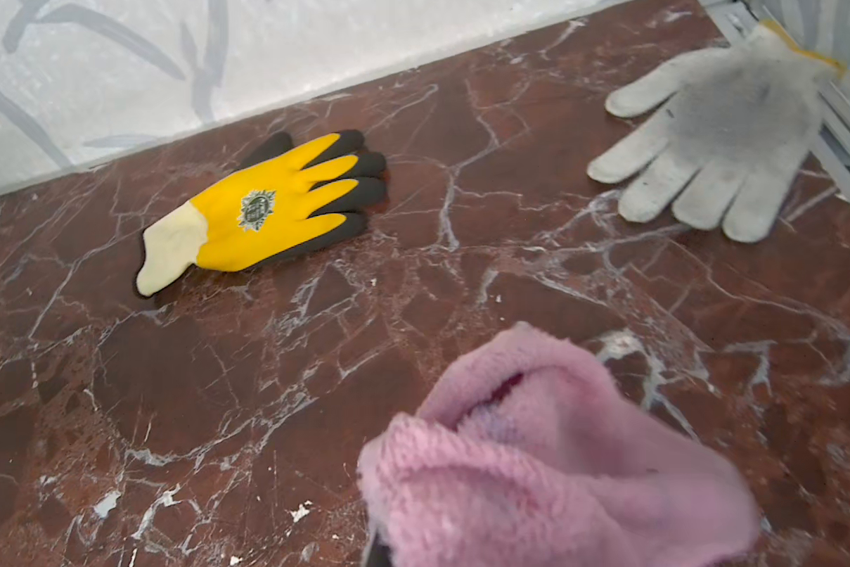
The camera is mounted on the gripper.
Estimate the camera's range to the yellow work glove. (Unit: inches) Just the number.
16.7
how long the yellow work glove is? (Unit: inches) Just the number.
9.4
